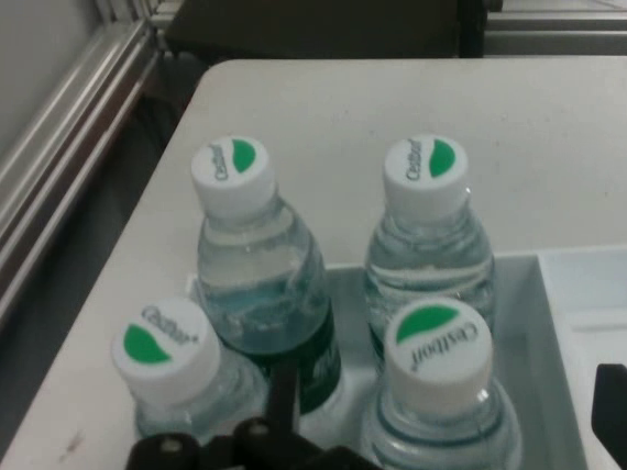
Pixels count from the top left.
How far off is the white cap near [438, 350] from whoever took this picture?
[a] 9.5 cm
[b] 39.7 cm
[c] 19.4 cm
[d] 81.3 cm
c

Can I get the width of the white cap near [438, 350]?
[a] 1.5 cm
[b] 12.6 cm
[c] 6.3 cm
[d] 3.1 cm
d

